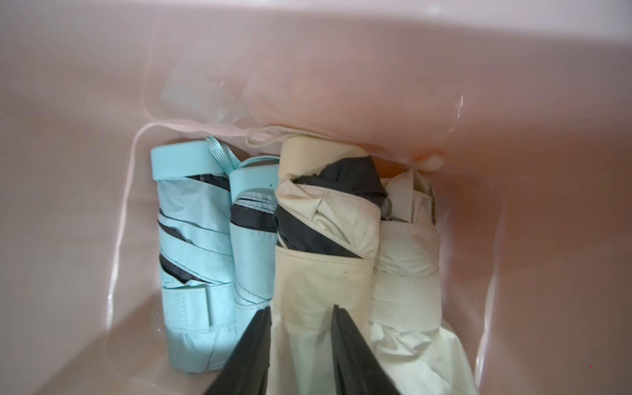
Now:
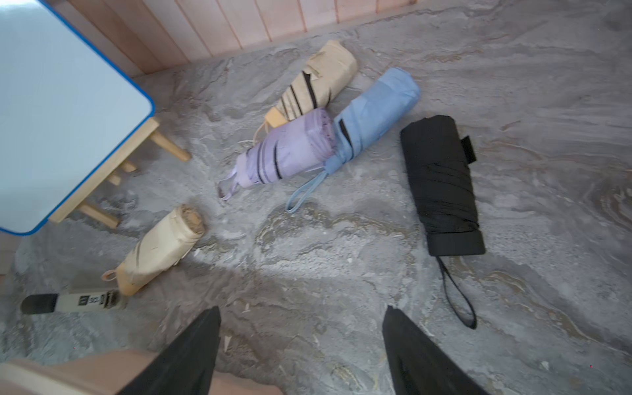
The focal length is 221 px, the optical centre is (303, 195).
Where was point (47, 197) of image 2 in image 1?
out of view
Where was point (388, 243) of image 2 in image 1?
out of view
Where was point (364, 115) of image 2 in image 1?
out of view
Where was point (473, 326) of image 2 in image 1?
out of view
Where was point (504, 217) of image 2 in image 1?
out of view
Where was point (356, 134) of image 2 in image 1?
out of view
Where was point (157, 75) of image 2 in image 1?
out of view
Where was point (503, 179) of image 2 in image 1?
out of view
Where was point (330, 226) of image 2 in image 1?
out of view
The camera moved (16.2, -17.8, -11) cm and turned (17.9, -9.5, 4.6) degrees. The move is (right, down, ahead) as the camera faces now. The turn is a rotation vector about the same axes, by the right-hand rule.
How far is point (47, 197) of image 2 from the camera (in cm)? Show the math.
In image 1: out of view, so can't triangulate
Depth: about 34.9 cm
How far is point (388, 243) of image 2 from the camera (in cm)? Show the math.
In image 1: out of view, so can't triangulate
Depth: about 28.3 cm
